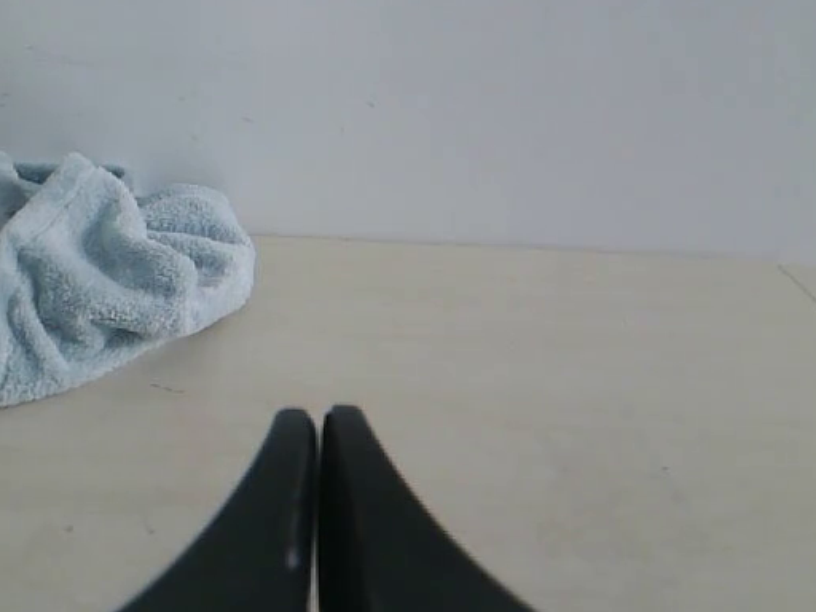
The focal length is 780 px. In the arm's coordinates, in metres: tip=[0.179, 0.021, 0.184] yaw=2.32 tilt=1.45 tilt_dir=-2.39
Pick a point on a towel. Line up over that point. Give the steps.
Towel: at (27, 279)
Where the gripper would land: below the picture
Error right in the picture ≈ -0.171 m
Error up in the picture ≈ 0.314 m
Picture right, in the arm's axes = (cos(yaw), sin(yaw)) = (cos(2.32), sin(2.32)) = (-0.681, 0.732)
Picture up, in the arm's axes = (-sin(yaw), cos(yaw)) = (-0.732, -0.681)
Move = error right * picture right + error up * picture up = -0.171 * (-0.681, 0.732) + 0.314 * (-0.732, -0.681) = (-0.113, -0.339) m
New position = tip + move = (0.179, 0.021) + (-0.113, -0.339) = (0.066, -0.318) m
Distance to move = sqrt((-0.113)^2 + (-0.339)^2) = 0.357 m
Lined up to begin with (within 0.02 m)? 0.357 >= 0.02, so no
